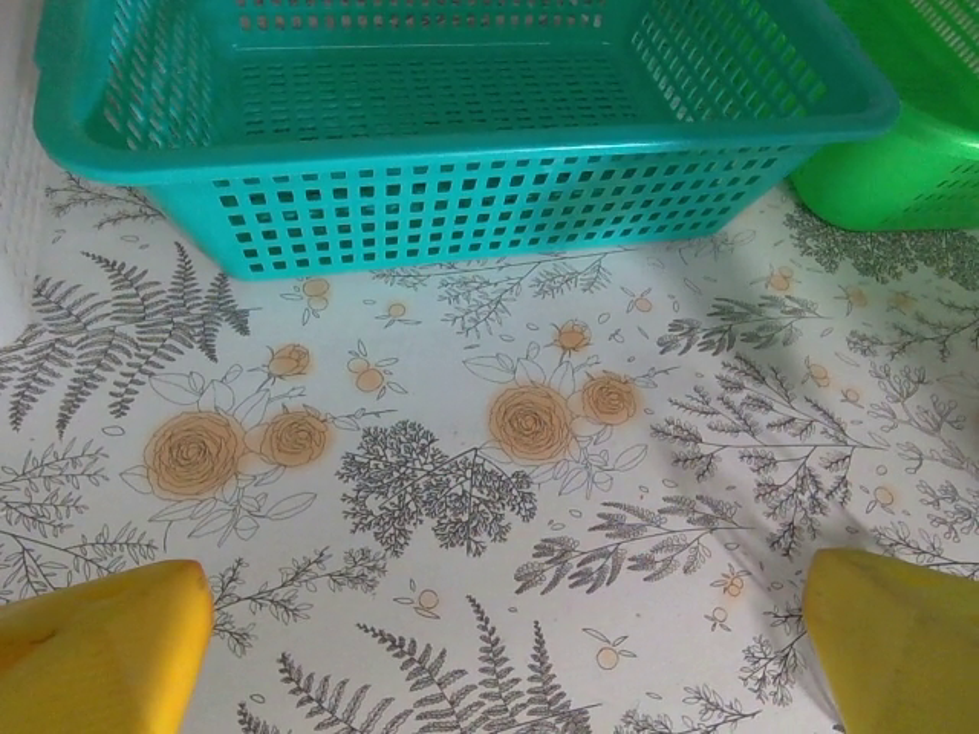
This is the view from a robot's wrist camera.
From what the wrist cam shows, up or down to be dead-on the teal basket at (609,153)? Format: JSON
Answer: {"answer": "up"}
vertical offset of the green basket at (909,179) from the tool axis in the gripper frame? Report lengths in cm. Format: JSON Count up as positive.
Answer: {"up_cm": 2.5}
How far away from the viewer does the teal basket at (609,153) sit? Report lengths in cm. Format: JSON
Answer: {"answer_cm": 22.8}
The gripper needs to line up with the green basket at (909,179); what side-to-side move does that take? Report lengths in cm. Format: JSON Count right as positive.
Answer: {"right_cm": 22.0}
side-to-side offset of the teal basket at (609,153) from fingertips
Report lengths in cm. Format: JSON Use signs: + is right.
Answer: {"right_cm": 4.2}
